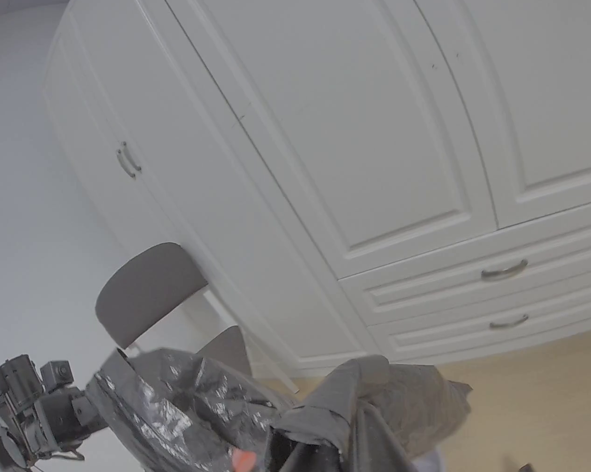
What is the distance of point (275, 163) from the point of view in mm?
530

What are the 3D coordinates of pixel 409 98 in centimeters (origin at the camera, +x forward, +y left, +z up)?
(37.2, -18.5, 24.9)

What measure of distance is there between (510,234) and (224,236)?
71.0 cm

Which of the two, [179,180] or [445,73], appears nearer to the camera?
[445,73]

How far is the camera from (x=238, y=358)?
0.58 metres

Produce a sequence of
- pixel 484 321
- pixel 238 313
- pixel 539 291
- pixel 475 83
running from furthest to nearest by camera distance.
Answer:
pixel 238 313, pixel 484 321, pixel 539 291, pixel 475 83

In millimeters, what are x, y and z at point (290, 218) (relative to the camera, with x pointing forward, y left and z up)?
(581, 13, 42)

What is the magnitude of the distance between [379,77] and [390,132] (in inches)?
3.95

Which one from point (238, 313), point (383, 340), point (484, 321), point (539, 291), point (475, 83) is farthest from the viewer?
point (238, 313)

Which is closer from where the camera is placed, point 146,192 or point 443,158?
point 443,158

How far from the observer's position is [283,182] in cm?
54.4

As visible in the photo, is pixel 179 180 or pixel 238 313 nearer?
pixel 179 180

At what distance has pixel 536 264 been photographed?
37.1 centimetres

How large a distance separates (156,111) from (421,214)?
689 millimetres

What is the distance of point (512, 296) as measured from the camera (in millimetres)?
427

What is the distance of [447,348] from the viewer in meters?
0.57

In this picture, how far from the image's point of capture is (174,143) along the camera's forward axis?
60.6 centimetres

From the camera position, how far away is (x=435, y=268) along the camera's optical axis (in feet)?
1.60

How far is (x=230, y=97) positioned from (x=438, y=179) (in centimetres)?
45.4

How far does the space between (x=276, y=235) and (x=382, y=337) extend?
0.43 m

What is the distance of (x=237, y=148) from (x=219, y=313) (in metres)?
0.53

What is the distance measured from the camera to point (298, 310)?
727mm

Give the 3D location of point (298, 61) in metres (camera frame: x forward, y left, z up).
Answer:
(0.415, 0.007, 0.327)
